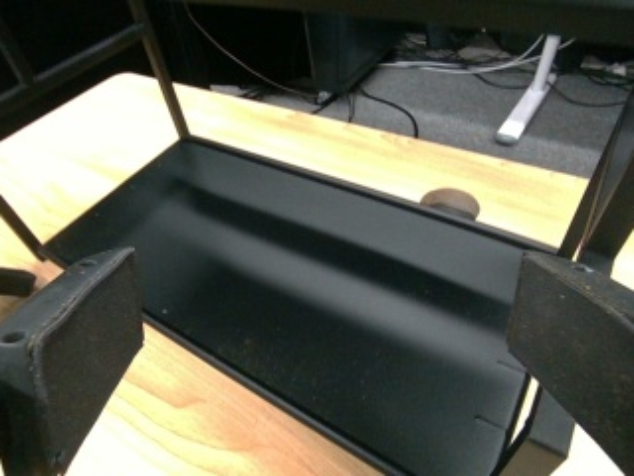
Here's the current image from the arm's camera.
which is deeper the point at (516,175) or the tray at (314,288)
Answer: point at (516,175)
which is deeper the point at (488,116) or the point at (440,246)
Answer: point at (488,116)
which is deeper the point at (510,92) or the point at (446,367)
Answer: point at (510,92)
which is deeper the point at (559,223) or the point at (278,365)
Answer: point at (559,223)
Say how far the point at (516,175) is from the tray at (314,288). I need it in inches. Number only.
Answer: 8.3
